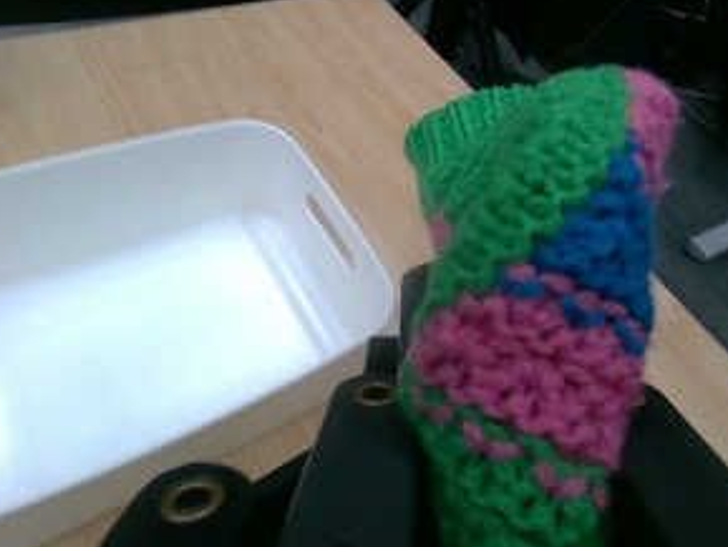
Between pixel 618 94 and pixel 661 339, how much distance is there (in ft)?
1.477

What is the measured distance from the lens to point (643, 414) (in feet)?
0.234

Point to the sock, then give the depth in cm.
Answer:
(535, 323), 6.3 cm

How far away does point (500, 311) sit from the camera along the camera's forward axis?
0.209 ft

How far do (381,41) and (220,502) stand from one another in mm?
677

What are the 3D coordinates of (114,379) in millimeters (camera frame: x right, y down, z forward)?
(-165, 71, 379)

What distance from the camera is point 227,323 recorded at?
0.412 meters

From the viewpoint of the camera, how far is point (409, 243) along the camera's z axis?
1.581 feet

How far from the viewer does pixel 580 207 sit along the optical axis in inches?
2.50

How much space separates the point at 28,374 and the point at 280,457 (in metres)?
0.173

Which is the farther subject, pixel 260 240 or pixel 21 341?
pixel 260 240

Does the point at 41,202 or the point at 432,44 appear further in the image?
the point at 432,44

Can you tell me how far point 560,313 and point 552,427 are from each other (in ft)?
0.043

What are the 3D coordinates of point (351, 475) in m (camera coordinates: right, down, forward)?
(-0.001, 0.023, 0.063)

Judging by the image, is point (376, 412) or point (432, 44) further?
point (432, 44)

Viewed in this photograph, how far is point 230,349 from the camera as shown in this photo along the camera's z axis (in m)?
0.401

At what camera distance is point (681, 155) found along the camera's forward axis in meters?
1.676

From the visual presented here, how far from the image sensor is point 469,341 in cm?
6.5
